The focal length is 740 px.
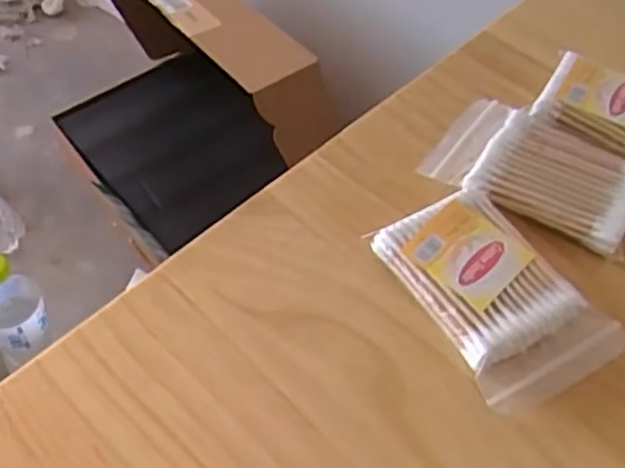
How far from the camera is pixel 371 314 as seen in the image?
0.31 meters

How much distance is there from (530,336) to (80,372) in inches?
7.05

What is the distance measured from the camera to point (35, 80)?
1162 mm

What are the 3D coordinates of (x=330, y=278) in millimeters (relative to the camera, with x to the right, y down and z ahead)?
(8, 19, 322)

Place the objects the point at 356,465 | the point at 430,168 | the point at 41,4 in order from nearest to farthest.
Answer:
the point at 356,465 → the point at 430,168 → the point at 41,4

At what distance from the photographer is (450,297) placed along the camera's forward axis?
302 mm

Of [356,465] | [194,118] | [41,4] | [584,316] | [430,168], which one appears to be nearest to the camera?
[356,465]

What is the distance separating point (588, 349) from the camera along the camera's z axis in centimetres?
29.6

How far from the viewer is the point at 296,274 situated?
1.058 ft

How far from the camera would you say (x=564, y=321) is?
0.30 m

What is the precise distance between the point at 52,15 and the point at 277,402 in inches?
42.93

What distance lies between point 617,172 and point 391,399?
0.15 m

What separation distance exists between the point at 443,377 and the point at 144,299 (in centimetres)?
12.7

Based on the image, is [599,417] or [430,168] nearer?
[599,417]

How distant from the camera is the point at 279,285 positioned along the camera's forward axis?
319 mm

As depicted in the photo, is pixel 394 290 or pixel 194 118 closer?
pixel 394 290

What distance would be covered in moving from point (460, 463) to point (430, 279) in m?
0.07

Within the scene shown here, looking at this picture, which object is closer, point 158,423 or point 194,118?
point 158,423

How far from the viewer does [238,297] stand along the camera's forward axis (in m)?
0.32

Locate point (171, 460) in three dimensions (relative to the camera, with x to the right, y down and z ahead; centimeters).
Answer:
(-5.2, 8.4, 27.2)

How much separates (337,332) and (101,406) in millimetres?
99

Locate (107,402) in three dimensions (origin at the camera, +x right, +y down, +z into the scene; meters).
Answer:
(-0.080, 0.066, 0.284)

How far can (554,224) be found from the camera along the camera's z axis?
33.5 cm
